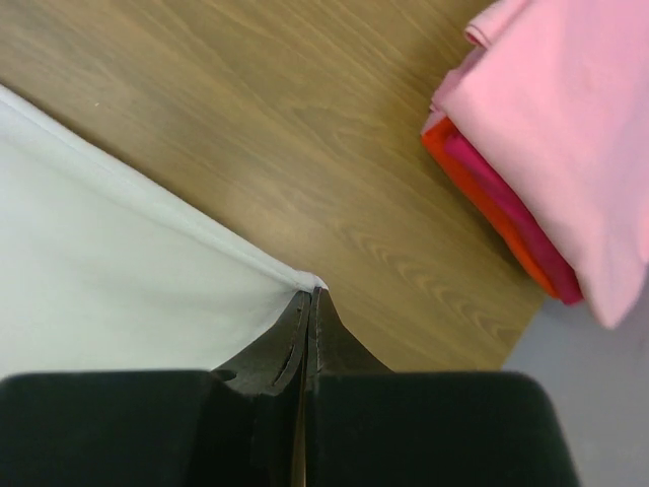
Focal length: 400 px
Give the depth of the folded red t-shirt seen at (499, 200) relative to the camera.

11.7 inches

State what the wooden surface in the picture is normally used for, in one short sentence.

It is normally used as a flat place to put things or work on.

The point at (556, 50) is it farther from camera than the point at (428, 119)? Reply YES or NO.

NO

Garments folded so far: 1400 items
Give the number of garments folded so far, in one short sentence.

So far, 1400 items have been folded.

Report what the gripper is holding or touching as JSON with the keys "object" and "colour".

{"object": "cloth", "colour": "white"}

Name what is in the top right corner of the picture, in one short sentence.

It is a stack of folded fabric.

